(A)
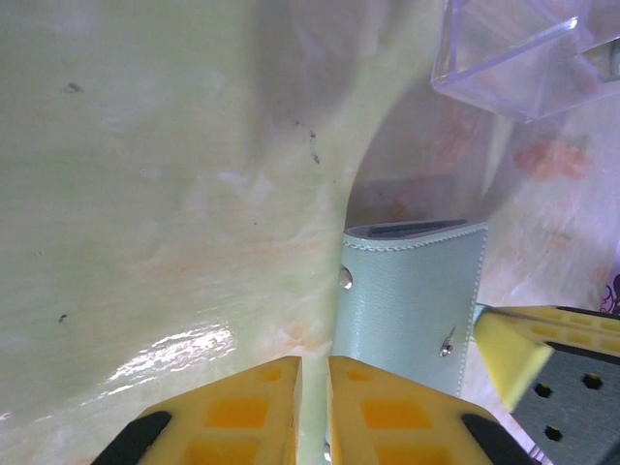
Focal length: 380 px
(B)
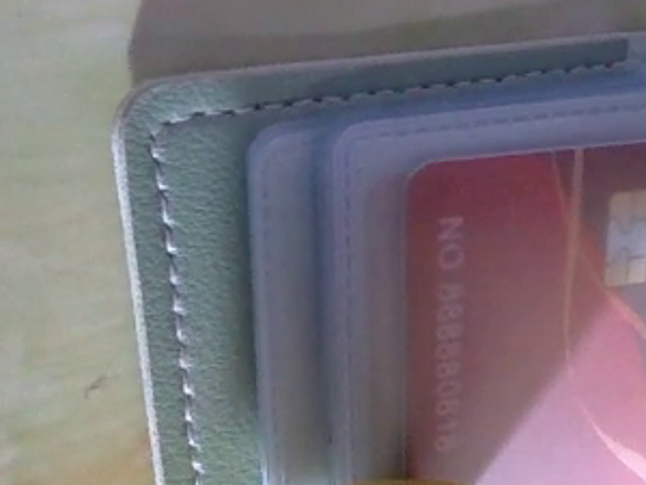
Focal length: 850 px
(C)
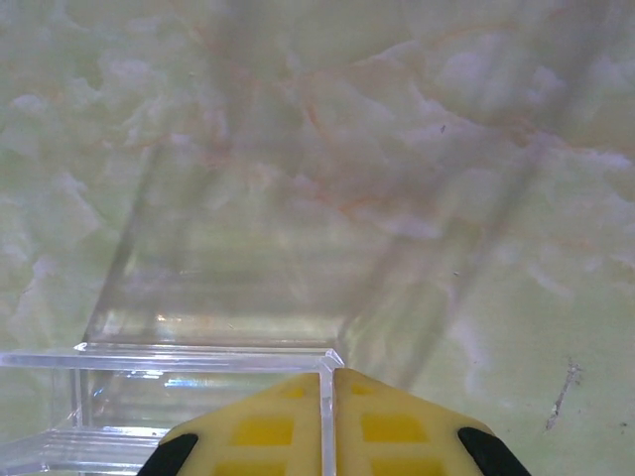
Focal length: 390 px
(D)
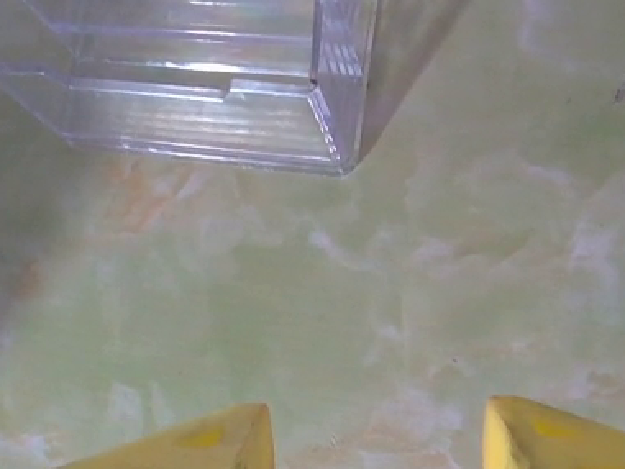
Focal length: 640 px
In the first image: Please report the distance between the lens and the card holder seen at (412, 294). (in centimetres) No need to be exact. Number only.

13

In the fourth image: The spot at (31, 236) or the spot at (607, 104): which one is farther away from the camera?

spot at (31, 236)

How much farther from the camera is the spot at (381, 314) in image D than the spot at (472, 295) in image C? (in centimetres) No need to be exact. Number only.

6

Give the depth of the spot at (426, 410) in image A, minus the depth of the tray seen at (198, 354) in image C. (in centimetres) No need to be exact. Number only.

-8

